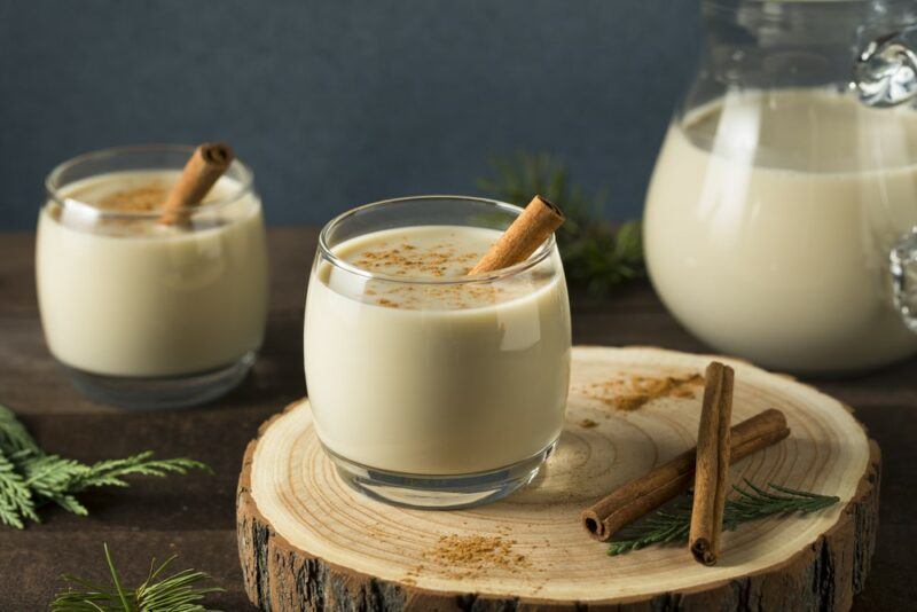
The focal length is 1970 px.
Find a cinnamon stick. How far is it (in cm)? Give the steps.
Pixel: (676, 477)
Opposite edges: (585, 525), (784, 417)
Apparent size = √((784 − 585)² + (525 − 417)²) = 226 px
True size ≈ 7.2 cm
Depth = focal length × true size / apparent size = 1970 × 7.2 / 226 = 62.8 cm
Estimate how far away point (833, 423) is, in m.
0.677
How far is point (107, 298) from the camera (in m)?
0.758
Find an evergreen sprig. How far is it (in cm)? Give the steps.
Pixel: (733, 516)
Opposite edges: (611, 543), (838, 497)
Apparent size = √((838 − 611)² + (543 − 497)²) = 232 px
True size ≈ 7.2 cm
Depth = focal length × true size / apparent size = 1970 × 7.2 / 232 = 61.1 cm
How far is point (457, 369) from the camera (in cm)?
59.6
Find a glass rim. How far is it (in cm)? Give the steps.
Pixel: (449, 281)
Opposite edges: (319, 240), (553, 249)
Apparent size = √((553 − 319)² + (249 − 240)²) = 234 px
True size ≈ 7.3 cm
Depth = focal length × true size / apparent size = 1970 × 7.3 / 234 = 61.5 cm
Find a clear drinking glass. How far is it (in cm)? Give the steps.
Pixel: (433, 354)
Opposite edges: (401, 198), (465, 505)
Apparent size = √((465 − 401)² + (505 − 198)²) = 314 px
True size ≈ 9.7 cm
Depth = focal length × true size / apparent size = 1970 × 9.7 / 314 = 60.9 cm
